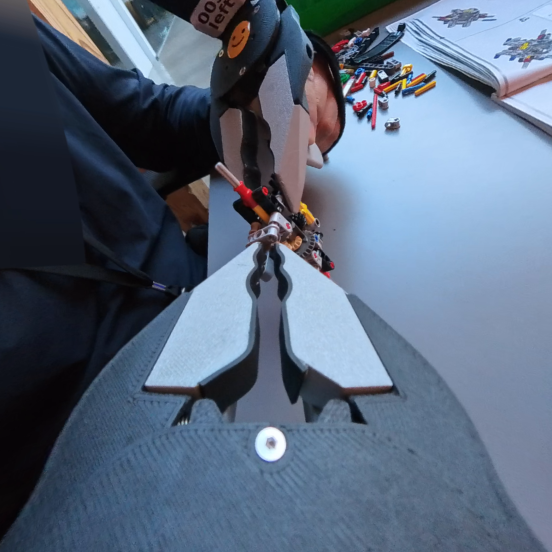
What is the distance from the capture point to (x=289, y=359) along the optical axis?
0.07 m

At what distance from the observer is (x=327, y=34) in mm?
463

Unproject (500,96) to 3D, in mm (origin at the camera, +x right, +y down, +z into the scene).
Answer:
(212, -171, 242)

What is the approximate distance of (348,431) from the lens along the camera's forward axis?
53mm

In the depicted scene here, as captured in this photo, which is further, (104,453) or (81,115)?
(81,115)

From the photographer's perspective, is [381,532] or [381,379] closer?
[381,532]

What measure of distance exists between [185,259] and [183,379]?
0.956 feet

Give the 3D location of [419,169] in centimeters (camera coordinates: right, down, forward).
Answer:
(13.7, -10.3, 24.5)

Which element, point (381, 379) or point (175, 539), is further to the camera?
point (381, 379)

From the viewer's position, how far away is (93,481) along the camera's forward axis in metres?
0.04

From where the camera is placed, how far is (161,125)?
35.5cm

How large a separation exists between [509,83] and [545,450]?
0.30 meters

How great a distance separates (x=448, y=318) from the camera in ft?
0.58

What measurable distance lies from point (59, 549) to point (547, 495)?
194mm

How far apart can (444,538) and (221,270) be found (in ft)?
0.31

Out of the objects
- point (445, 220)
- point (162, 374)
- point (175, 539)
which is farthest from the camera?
point (445, 220)

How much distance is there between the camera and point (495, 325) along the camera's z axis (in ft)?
0.54

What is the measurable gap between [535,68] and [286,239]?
0.941ft

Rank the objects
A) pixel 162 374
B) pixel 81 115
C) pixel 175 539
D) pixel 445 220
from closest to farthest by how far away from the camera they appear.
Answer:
pixel 175 539 < pixel 162 374 < pixel 445 220 < pixel 81 115

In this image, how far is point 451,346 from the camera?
169mm

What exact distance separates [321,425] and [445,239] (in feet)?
0.66

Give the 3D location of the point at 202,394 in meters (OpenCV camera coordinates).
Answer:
(-0.019, 0.029, 0.064)

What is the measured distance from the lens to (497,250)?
18.6cm
